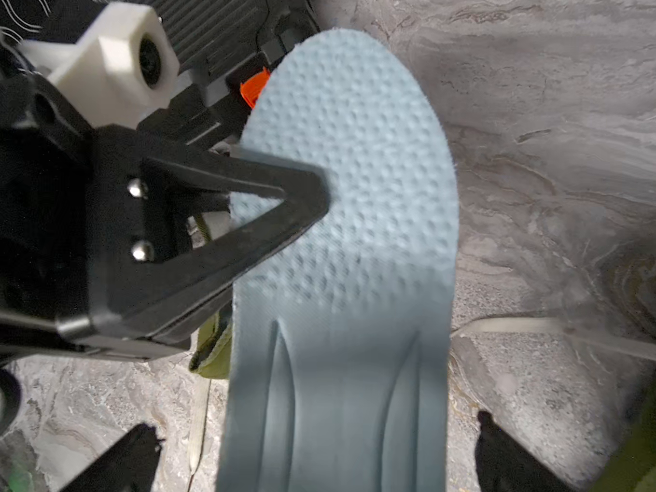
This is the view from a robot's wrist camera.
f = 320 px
The light blue dimpled insole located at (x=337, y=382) sideways from the fingers: how far?
right by 0.6 centimeters
The light blue dimpled insole is how far from the camera?
10.9 centimeters
